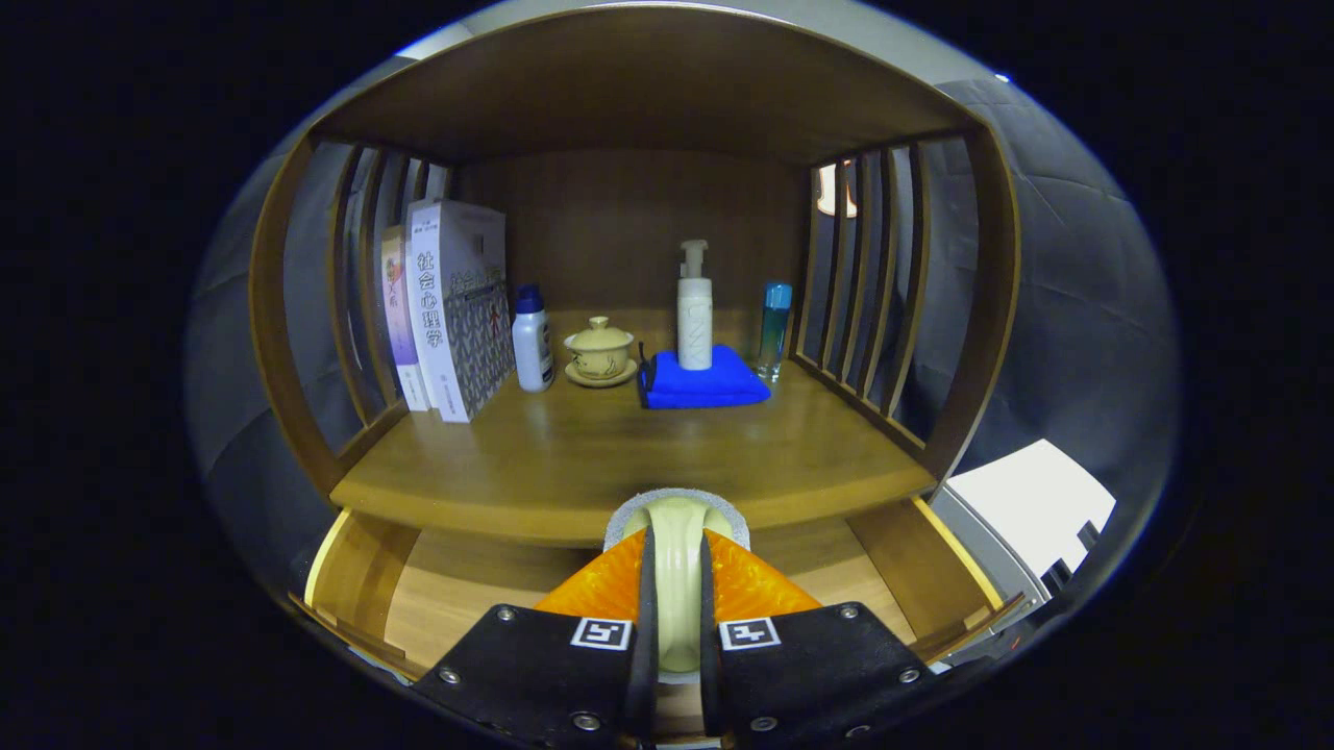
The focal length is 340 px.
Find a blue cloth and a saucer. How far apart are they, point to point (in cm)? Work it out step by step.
Blue cloth: at (720, 386), depth ≈ 36.1 cm
Saucer: at (632, 366), depth ≈ 41.3 cm
Difference in the image plane ≈ 10.5 cm
Depth difference = 41.3 − 36.1 = 5.2 cm
Straight-line distance = √(difference in the image plane² + depth difference²) = √(10.5² + 5.2²) = 11.7 cm
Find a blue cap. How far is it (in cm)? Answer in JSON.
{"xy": [775, 290], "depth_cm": 37.9}
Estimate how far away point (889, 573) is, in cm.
23.2
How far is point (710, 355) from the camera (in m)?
0.422
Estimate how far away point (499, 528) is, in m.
0.183
